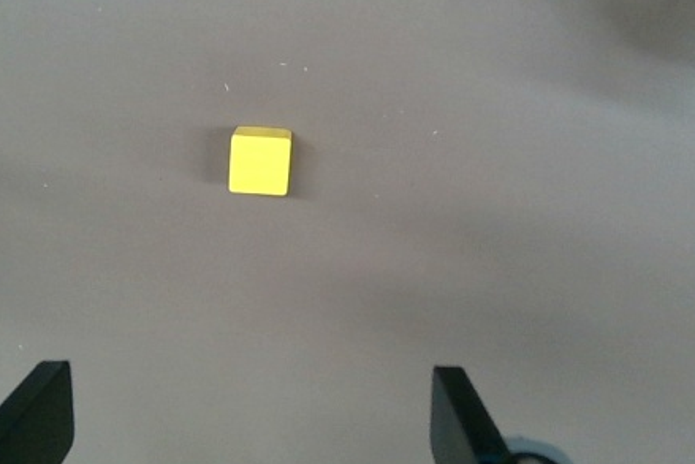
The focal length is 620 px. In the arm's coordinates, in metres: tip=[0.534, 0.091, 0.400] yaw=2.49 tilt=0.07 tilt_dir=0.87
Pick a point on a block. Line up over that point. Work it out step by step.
Block: at (260, 148)
Where the gripper would land: (282, 149)
Error right in the picture ≈ -0.018 m
Error up in the picture ≈ 0.001 m
Picture right, in the arm's axes = (cos(yaw), sin(yaw)) = (cos(2.49), sin(2.49)) = (-0.795, 0.606)
Picture up, in the arm's axes = (-sin(yaw), cos(yaw)) = (-0.606, -0.795)
Move = error right × picture right + error up × picture up = -0.018 × (-0.795, 0.606) + 0.001 × (-0.606, -0.795) = (0.014, -0.012) m
New position = tip + move = (0.534, 0.091) + (0.014, -0.012) = (0.548, 0.079) m
Distance to move = √(0.014² + (-0.012)²) = 0.018 m
Lined up before the move (within 0.02 m)? 0.018 < 0.02, so yes
